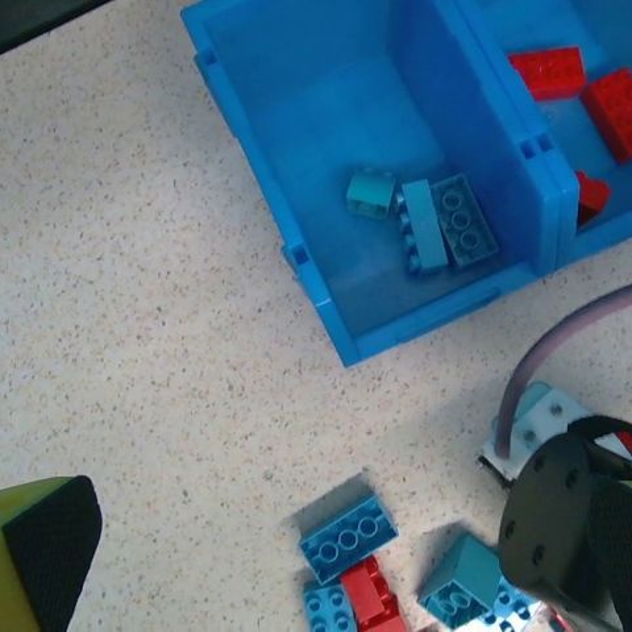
Question: If the light blue lego at (328,608) were moved to the other side of the red lego at (630,125), which way would it travel in the picture, left or right?
a: left
b: right
Answer: b

Question: A vertical partition drawn in the image halfway between the light blue lego at (328,608) and the red lego at (630,125) splits the picture in two. Which part holds the red lego at (630,125): right or left?
a: right
b: left
Answer: a

